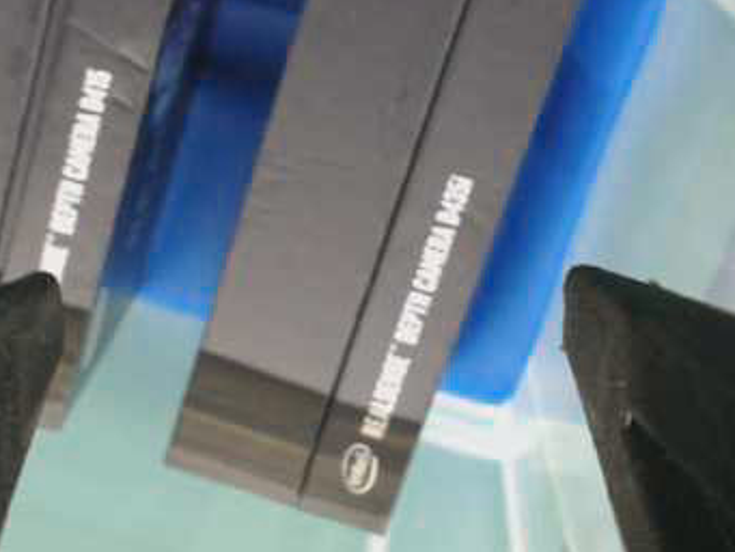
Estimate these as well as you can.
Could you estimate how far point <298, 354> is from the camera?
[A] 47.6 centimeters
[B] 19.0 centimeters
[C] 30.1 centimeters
C
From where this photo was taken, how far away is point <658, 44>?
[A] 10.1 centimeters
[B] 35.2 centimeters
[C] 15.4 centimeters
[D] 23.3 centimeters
B
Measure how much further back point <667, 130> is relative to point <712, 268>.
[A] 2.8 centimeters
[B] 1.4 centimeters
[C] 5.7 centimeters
C
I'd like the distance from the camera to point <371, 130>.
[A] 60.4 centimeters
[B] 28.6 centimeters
B
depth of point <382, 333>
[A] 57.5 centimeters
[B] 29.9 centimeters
B
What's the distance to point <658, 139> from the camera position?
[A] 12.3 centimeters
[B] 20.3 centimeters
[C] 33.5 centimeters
C
